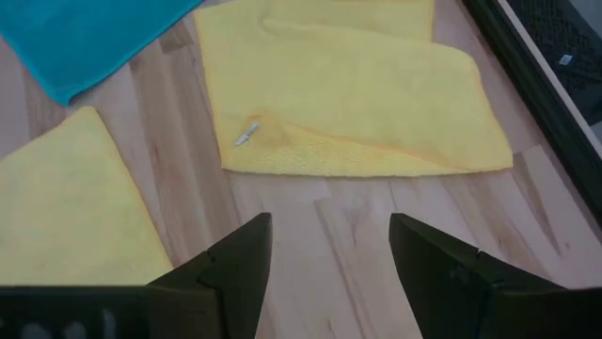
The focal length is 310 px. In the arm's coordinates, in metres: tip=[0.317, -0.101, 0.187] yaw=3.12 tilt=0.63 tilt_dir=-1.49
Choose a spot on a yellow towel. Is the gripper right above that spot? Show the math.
Yellow towel: pixel (362, 99)
Spot straight below the gripper: (327, 245)
Offset right in the picture ~ 0.041 m
Offset up in the picture ~ 0.156 m
Picture right, in the arm's axes = (cos(yaw), sin(yaw)) = (cos(3.12), sin(3.12)) = (-1.000, 0.022)
Picture up, in the arm's axes = (-sin(yaw), cos(yaw)) = (-0.022, -1.000)
Move = offset right * picture right + offset up * picture up = 0.041 * (-1.000, 0.022) + 0.156 * (-0.022, -1.000) = (-0.044, -0.155) m
Goal = tip + move = (0.317, -0.101) + (-0.044, -0.155) = (0.273, -0.256) m
Distance to move = sqrt((-0.044)**2 + (-0.155)**2) = 0.161 m
Lined up (within 0.02 m)? 0.161 >= 0.02, so no
